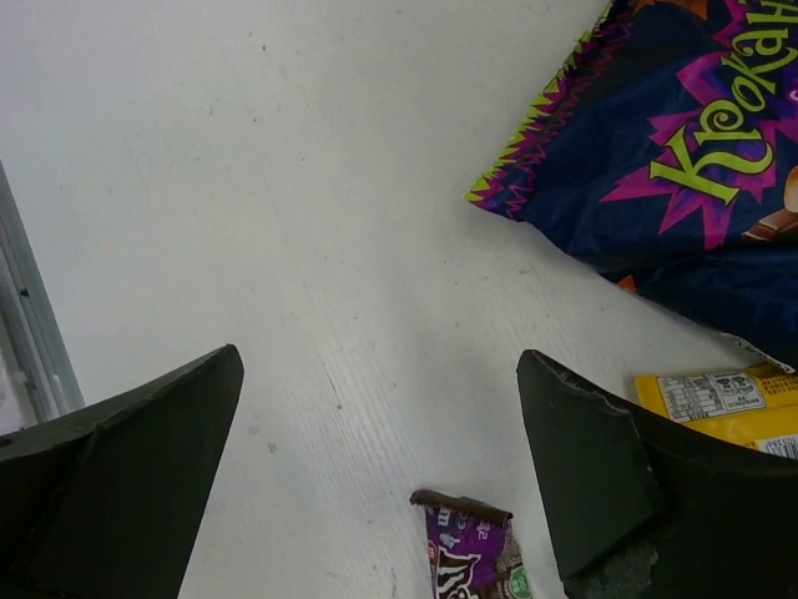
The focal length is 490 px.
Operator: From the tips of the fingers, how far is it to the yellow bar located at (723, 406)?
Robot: 18.8 cm.
